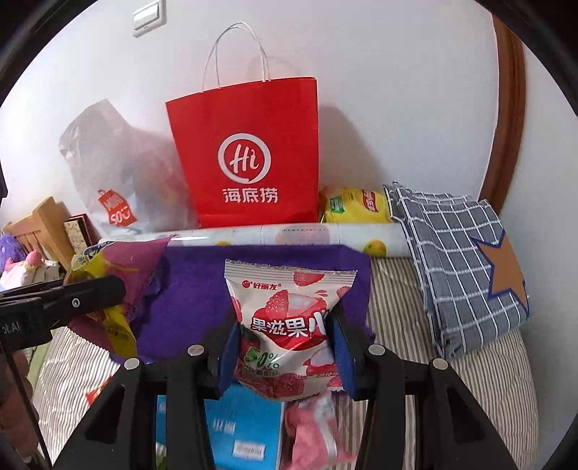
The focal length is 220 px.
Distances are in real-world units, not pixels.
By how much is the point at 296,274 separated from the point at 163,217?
0.37 metres

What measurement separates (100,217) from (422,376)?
0.58m

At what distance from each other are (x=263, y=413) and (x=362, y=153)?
0.46m

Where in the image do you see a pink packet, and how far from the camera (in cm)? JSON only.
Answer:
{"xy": [318, 430], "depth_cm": 14.0}

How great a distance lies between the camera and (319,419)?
15.0 centimetres

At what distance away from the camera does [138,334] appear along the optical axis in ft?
0.86

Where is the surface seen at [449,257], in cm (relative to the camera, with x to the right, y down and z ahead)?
(26.4, 0.9, 28.6)

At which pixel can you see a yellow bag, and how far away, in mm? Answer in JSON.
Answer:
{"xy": [354, 206], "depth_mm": 399}

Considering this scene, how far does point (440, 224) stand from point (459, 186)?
0.691 feet

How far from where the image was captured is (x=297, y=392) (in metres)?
0.10

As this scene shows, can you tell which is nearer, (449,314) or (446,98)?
(449,314)

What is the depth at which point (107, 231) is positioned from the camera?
0.39 metres

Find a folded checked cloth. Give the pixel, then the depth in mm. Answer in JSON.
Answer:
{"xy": [454, 264], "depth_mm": 278}

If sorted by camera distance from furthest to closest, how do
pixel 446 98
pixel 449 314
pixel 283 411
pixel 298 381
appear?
pixel 446 98, pixel 449 314, pixel 283 411, pixel 298 381

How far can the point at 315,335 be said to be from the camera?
9.5 cm

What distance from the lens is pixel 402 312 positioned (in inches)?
10.99

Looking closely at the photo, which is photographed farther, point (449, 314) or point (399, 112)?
point (399, 112)

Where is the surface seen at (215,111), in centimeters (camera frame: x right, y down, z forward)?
(-10.1, -20.2, 26.3)

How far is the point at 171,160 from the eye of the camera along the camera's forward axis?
405mm

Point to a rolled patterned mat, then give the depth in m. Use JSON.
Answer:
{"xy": [306, 234], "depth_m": 0.343}

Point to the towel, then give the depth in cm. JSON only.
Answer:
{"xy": [188, 289], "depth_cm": 32.8}

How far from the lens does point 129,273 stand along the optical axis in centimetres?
11.7
